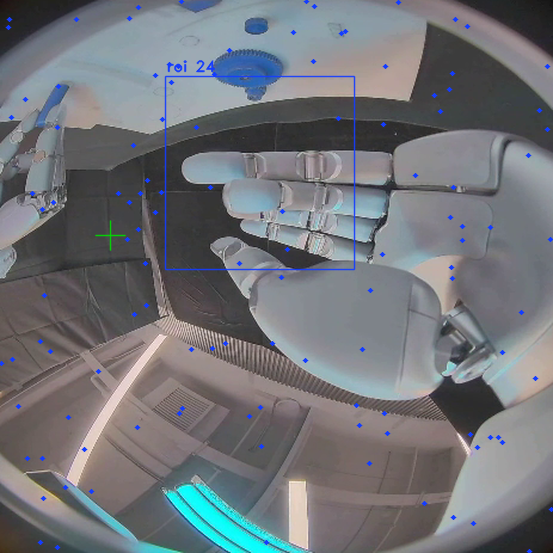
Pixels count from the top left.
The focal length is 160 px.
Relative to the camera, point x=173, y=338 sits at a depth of 161.0 centimeters.
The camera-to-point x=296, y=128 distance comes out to 52.1 centimeters.
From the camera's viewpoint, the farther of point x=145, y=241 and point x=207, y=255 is point x=145, y=241.
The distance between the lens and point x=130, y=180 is 84.7 centimeters.
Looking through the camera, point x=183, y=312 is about 129.6 centimeters away.
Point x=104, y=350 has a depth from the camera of 189.7 centimeters.
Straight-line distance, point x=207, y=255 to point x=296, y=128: 76.6 centimeters.
